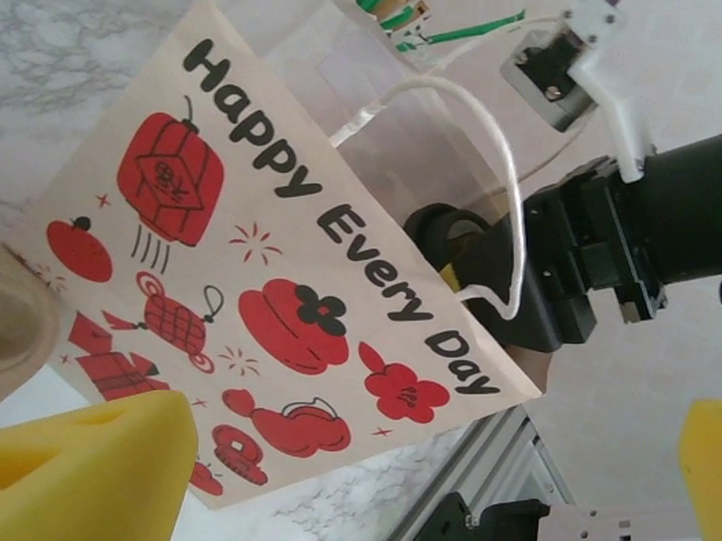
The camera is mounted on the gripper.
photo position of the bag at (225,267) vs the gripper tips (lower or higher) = higher
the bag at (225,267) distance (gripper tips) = 18 centimeters
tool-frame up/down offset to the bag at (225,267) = 5 centimeters down
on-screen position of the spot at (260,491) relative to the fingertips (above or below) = below
